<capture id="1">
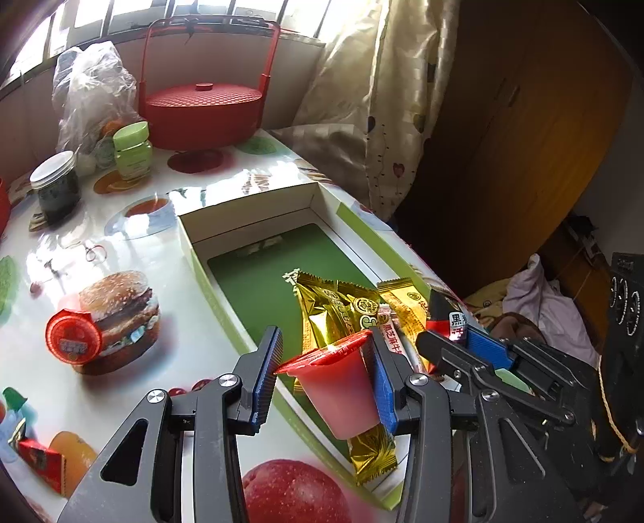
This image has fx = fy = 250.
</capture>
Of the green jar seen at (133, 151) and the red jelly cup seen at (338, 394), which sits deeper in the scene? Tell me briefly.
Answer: The green jar, I'd say.
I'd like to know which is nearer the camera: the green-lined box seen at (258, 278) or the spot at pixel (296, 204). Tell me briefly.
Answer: The green-lined box seen at (258, 278) is closer to the camera.
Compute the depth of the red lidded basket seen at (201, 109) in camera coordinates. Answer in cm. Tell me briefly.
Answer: 26.3 centimeters, roughly.
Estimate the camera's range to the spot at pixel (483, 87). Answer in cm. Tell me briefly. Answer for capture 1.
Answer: Maybe 48.0 centimeters.
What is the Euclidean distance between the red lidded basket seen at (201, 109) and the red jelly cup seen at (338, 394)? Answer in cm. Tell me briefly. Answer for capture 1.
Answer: Best guess: 36.8 centimeters.
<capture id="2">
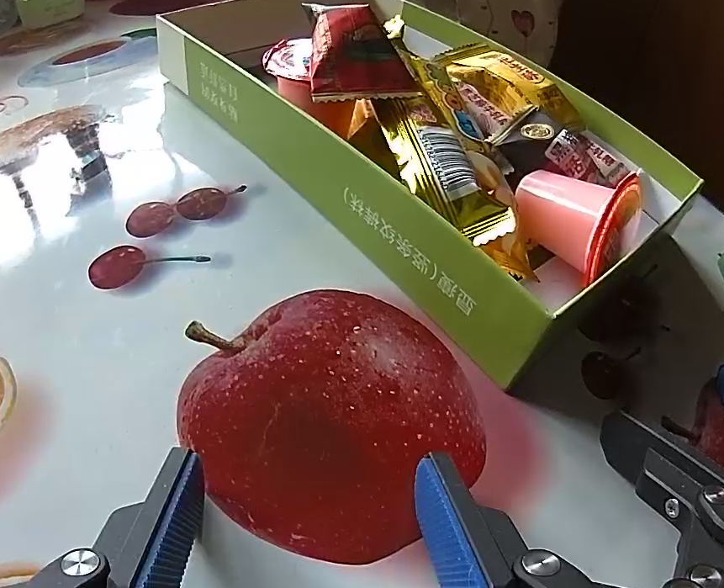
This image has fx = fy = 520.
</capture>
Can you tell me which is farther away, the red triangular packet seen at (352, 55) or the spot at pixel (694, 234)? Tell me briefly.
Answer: Farther: the spot at pixel (694, 234)
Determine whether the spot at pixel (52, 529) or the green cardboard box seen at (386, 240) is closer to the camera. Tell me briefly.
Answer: Going with the spot at pixel (52, 529).
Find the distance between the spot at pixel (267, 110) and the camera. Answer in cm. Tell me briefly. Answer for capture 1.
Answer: Close to 55.4 centimeters.
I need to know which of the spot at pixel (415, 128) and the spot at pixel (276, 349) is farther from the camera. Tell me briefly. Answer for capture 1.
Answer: The spot at pixel (415, 128) lies farther out.
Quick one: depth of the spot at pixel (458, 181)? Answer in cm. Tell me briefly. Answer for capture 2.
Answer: 15.9 centimeters, roughly.
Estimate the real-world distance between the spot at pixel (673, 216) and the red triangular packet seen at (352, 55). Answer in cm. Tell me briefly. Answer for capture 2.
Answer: 13.6 centimeters
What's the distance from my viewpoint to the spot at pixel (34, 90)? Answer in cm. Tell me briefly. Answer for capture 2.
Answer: Close to 24.5 centimeters.
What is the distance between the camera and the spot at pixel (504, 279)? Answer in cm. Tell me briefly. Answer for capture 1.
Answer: The spot at pixel (504, 279) sits about 74.3 centimeters away.
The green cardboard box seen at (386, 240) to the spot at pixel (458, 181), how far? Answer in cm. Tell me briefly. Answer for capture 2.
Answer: That's roughly 3.0 centimeters.
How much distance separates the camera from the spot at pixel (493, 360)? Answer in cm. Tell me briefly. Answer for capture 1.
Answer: Estimated at 12.4 centimeters.
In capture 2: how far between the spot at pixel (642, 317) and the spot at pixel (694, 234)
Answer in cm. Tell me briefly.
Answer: Roughly 9.0 centimeters.
